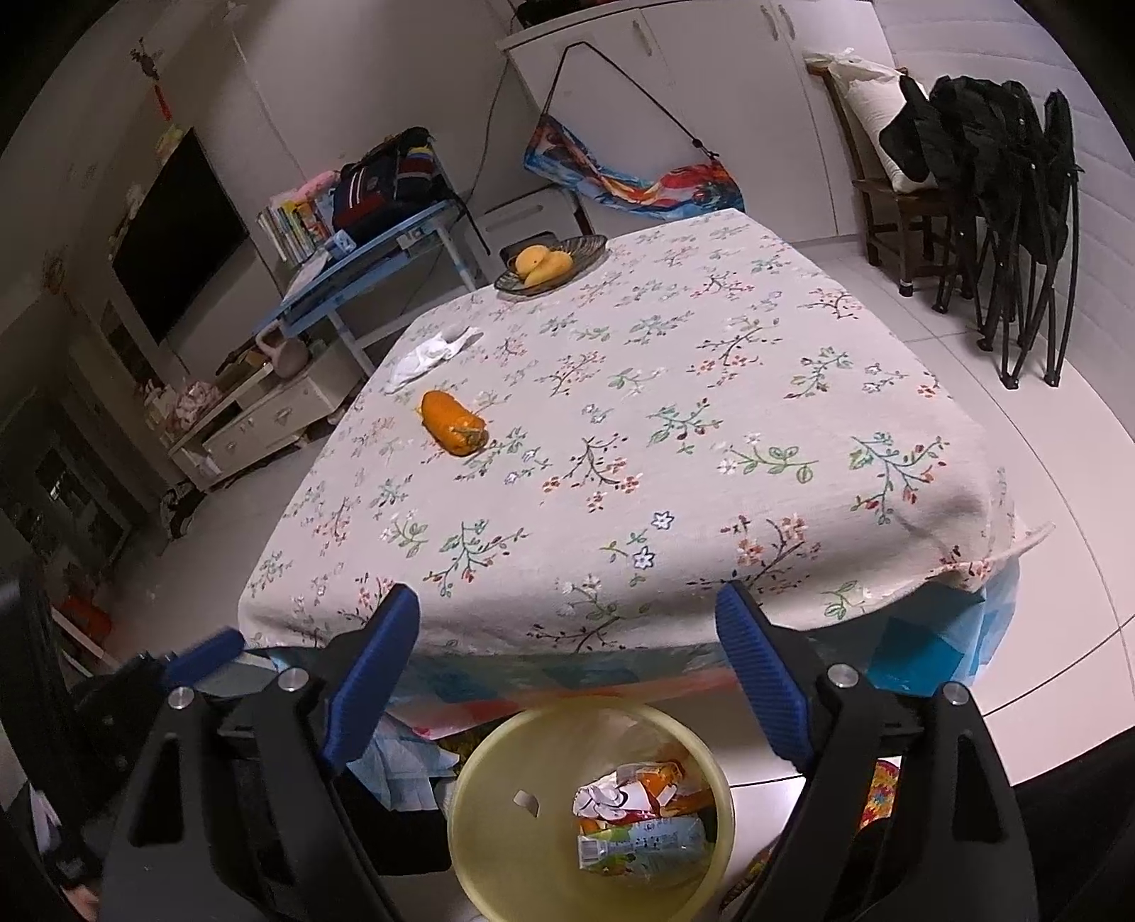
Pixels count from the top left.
Input: If a portrait-mode effect kept the foreground crisp and blurred the background, which of the orange wrapper at (452, 423) or the crumpled white tissue at (426, 355) would end up blurrier?
Output: the crumpled white tissue
Input: Suppose a cable pulls the crumpled white tissue at (426, 355) and the orange wrapper at (452, 423) toward the lens at the same speed. Does the orange wrapper at (452, 423) arrive first?
Output: yes
